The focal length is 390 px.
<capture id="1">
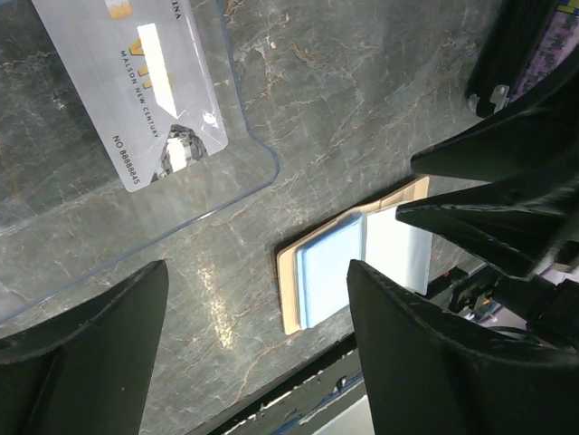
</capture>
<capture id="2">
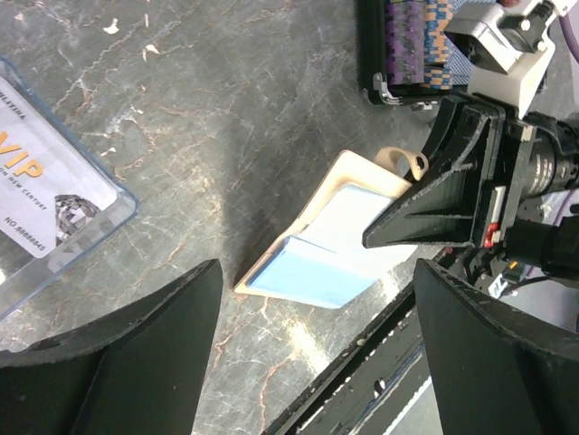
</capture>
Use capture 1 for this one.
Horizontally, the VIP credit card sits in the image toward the left.
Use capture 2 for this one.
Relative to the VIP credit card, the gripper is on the right.
